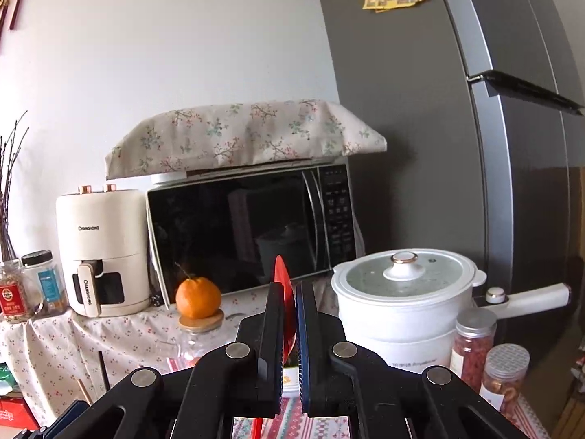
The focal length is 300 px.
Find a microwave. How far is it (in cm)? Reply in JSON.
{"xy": [248, 231], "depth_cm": 63.9}
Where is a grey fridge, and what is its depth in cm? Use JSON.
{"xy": [472, 97], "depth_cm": 51.6}
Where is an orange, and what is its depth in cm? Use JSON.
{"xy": [198, 297], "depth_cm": 48.4}
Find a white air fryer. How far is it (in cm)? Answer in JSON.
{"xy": [101, 252], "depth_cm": 57.3}
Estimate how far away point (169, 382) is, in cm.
6.8
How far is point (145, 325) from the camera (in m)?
0.60
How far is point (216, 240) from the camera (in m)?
0.61
